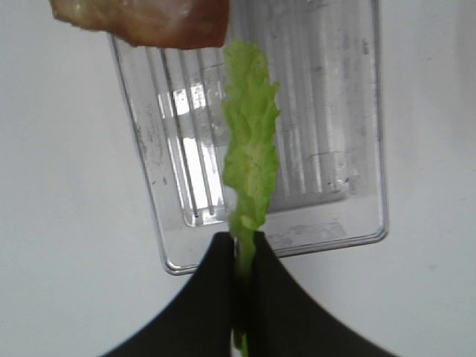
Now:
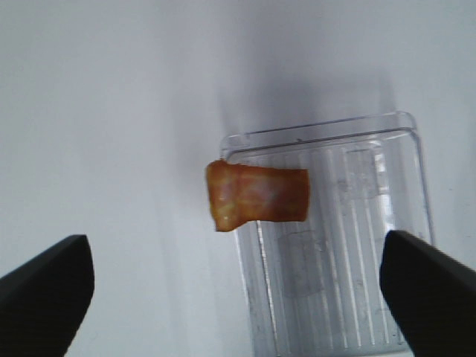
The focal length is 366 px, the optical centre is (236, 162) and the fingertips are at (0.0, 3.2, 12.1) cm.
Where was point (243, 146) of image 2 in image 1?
out of view
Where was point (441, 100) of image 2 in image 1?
out of view
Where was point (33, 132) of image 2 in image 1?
out of view
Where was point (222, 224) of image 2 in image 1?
[68, 13]
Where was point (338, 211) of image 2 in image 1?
[267, 32]
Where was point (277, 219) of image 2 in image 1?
[186, 45]
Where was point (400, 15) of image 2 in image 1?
out of view
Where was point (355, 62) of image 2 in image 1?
out of view
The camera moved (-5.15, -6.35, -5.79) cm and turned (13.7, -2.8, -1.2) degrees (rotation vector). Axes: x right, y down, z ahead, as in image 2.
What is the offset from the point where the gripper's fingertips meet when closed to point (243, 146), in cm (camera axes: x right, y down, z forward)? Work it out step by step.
Match in image 1: out of view, so can't triangulate
Estimated depth ~ 29.9 cm
Right of the camera = (x - centre x) * depth / focal length = (243 - 236) * 29.9 / 366 = 0.6 cm
Down from the camera = (y - centre y) * depth / focal length = (146 - 162) * 29.9 / 366 = -1.3 cm
From the fingertips = (right, down, depth) - fingertips = (0.6, -1.3, 29.9) - (0.0, 3.2, 12.1) = (0.6, -4.5, 17.8) cm
Between the fingers? no
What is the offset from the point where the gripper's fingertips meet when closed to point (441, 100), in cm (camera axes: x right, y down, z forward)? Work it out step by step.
Match in image 1: out of view, so can't triangulate
Estimated depth ~ 29.5 cm
Right of the camera ~ 16.3 cm
Down from the camera ~ -5.0 cm
From the fingertips = (right, down, depth) - fingertips = (16.3, -5.0, 29.5) - (0.0, 3.2, 12.1) = (16.3, -8.2, 17.4) cm
Between the fingers? no
